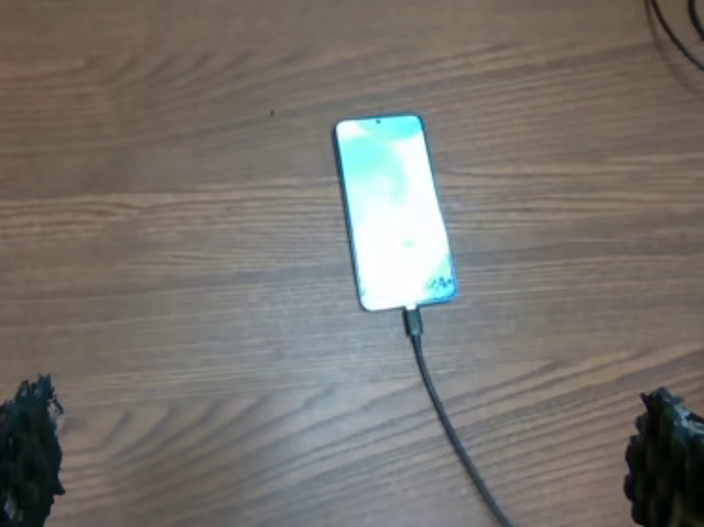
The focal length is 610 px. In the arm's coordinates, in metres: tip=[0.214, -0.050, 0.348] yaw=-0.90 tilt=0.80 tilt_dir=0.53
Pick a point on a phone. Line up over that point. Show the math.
Phone: pixel (391, 194)
Spot straight below the gripper: (275, 426)
Offset right in the picture ≈ 0.083 m
Offset up in the picture ≈ 0.177 m
Picture right, in the arm's axes = (cos(yaw), sin(yaw)) = (cos(-0.90), sin(-0.90)) = (0.622, -0.783)
Picture up, in the arm's axes = (-sin(yaw), cos(yaw)) = (0.783, 0.622)
Move = offset right × picture right + offset up × picture up = 0.083 × (0.622, -0.783) + 0.177 × (0.783, 0.622) = (0.190, 0.045) m
New position = tip + move = (0.214, -0.050) + (0.190, 0.045) = (0.404, -0.005) m
Distance to move = √(0.190² + 0.045²) = 0.195 m
Lined up already (within 0.02 m)? 0.195 ≥ 0.02, so no
